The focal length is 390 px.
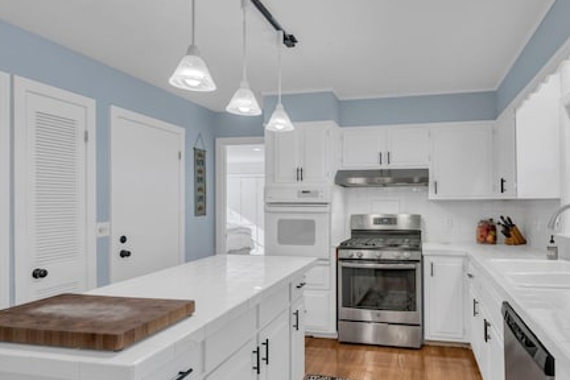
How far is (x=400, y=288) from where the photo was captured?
138 inches

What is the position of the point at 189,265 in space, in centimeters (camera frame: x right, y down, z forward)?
(-61, 49, 258)

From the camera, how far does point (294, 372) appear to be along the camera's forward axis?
8.02 feet

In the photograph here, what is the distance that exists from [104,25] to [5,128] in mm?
885

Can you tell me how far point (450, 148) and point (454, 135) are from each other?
0.43 ft

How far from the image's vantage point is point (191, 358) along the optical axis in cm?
136

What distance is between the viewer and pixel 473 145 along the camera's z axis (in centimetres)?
368

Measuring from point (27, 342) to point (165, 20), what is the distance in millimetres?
2073

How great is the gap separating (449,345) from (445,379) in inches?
29.9

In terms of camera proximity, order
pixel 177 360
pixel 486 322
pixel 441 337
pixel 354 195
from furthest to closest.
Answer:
pixel 354 195, pixel 441 337, pixel 486 322, pixel 177 360

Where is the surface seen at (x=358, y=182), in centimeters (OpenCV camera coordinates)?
(74, -7, 387)

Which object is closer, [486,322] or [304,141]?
[486,322]

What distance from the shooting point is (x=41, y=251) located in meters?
2.82

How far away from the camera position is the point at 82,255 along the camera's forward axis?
3.11m

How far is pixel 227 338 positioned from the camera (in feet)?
5.23

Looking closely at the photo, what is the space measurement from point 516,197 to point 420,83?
4.60 feet

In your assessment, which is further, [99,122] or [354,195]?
[354,195]

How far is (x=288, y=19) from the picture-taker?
2.52 meters

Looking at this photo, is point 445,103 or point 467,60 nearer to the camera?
point 467,60

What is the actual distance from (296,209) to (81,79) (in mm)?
2043

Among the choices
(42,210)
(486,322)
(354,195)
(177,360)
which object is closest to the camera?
(177,360)

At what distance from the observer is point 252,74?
11.8ft

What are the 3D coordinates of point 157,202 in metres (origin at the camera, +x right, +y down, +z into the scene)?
(-1.19, 0.13, 3.90)
